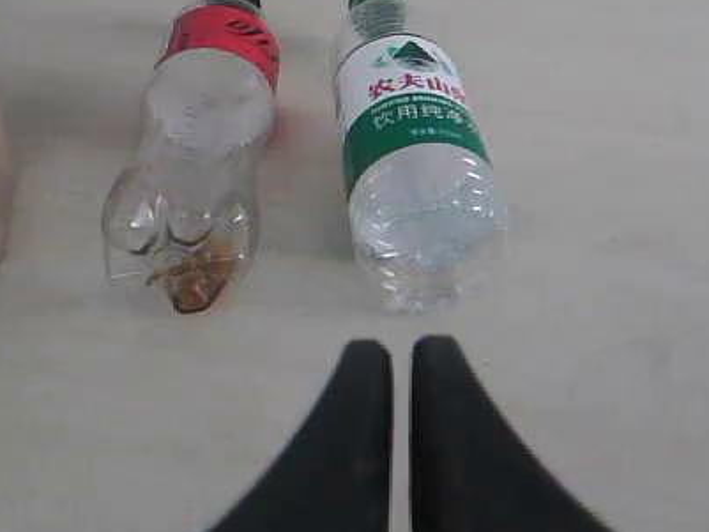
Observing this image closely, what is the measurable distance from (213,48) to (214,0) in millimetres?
51

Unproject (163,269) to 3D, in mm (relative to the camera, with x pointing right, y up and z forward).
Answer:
(-77, -1, 359)

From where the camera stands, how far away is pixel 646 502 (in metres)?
0.291

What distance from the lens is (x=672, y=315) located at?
0.345 metres

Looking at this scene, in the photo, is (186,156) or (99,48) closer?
(186,156)

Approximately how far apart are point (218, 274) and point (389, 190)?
0.082 m

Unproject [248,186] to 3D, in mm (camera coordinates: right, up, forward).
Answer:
(-47, 35, 386)

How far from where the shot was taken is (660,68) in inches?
18.65

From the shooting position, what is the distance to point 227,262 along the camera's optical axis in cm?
36.2

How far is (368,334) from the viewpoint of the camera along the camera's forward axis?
35.3 centimetres

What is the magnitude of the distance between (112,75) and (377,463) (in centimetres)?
46.5

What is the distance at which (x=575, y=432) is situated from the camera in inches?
12.29

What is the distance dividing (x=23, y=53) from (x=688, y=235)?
1.321ft

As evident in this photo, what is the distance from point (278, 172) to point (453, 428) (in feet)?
1.146

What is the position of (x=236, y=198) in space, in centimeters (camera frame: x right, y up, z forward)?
(-4.9, 2.8, 36.3)

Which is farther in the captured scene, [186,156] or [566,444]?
[186,156]

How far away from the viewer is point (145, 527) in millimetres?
304

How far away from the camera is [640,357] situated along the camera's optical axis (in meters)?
0.332

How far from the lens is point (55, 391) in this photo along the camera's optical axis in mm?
348

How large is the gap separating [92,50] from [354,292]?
27.3cm

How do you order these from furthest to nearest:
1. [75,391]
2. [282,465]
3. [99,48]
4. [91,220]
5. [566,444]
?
[99,48] → [91,220] → [75,391] → [566,444] → [282,465]

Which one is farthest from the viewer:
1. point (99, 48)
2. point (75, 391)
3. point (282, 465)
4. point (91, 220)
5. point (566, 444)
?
point (99, 48)

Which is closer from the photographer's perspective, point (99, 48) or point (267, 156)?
point (267, 156)
